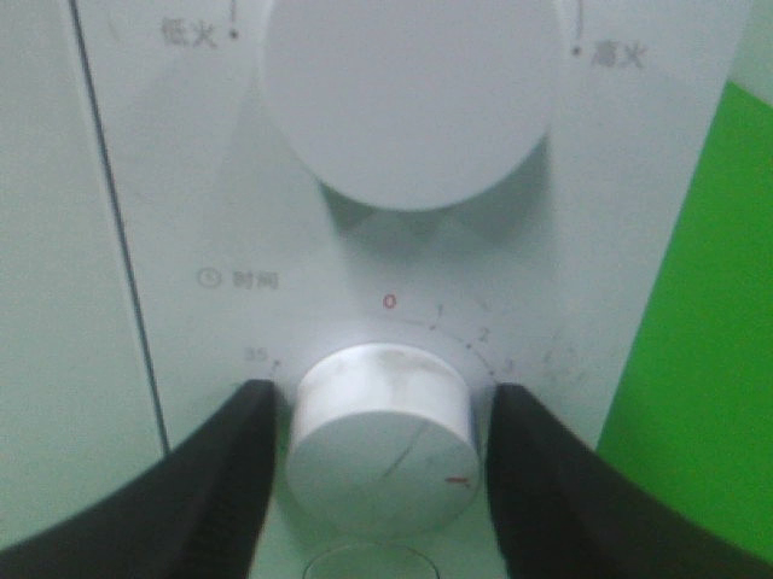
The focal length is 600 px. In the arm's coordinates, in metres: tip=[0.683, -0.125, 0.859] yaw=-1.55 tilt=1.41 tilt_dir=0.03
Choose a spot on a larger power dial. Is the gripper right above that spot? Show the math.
Larger power dial: at (411, 98)
Where the gripper would land: (388, 424)
Error right in the image: about 0.002 m
Error up in the image: about -0.015 m, after correcting for the viewing angle (in raw pixels, the point is above the landing spot)
Image right, in the arm's axes = (cos(yaw), sin(yaw)) = (cos(-1.55), sin(-1.55)) = (0.021, -1.000)
Image up, in the arm's axes = (-sin(yaw), cos(yaw)) = (1.000, 0.021)
Move = error right * image right + error up * image up = 0.002 * (0.021, -1.000) + (-0.015) * (1.000, 0.021) = (-0.015, -0.002) m
New position = tip + move = (0.683, -0.125) + (-0.015, -0.002) = (0.668, -0.127) m
Length of the move = sqrt((-0.015)^2 + (-0.002)^2) = 0.015 m
Lined up (within 0.02 m)? 0.015 < 0.02, so yes
